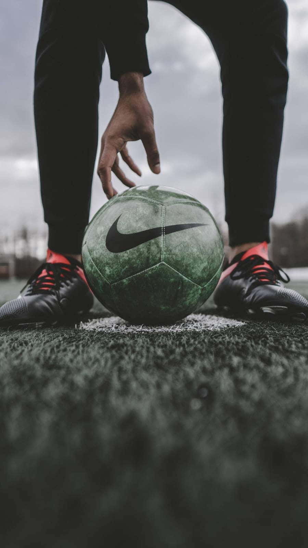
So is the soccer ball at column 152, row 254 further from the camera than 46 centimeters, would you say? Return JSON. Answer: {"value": true}
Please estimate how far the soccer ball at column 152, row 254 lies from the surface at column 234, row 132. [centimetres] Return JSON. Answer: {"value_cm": 41.2}
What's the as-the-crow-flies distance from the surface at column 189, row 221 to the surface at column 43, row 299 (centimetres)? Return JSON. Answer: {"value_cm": 28.5}
